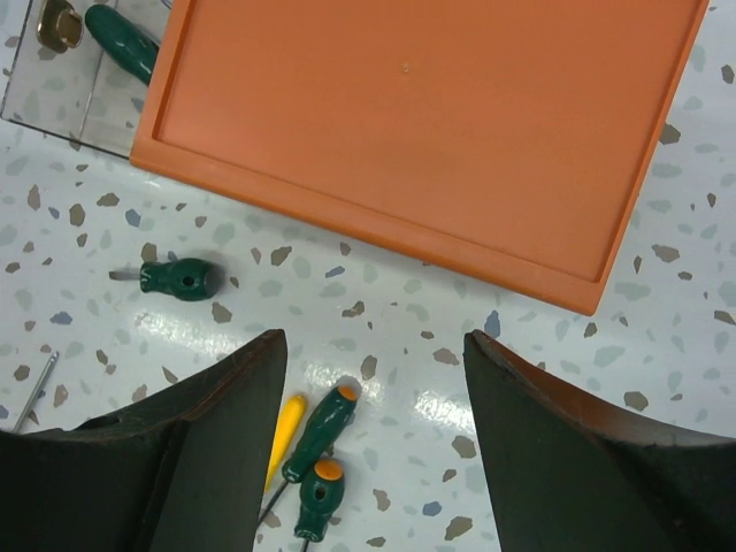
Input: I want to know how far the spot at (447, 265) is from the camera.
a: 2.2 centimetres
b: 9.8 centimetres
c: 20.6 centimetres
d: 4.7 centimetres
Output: c
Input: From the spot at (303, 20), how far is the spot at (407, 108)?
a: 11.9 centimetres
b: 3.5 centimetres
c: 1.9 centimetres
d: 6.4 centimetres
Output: d
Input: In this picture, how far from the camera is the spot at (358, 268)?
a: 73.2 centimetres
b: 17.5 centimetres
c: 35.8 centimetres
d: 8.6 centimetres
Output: c
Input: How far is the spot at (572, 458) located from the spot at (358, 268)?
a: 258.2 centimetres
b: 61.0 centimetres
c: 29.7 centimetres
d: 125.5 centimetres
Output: c
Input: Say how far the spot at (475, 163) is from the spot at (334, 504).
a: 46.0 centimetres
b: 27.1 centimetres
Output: b
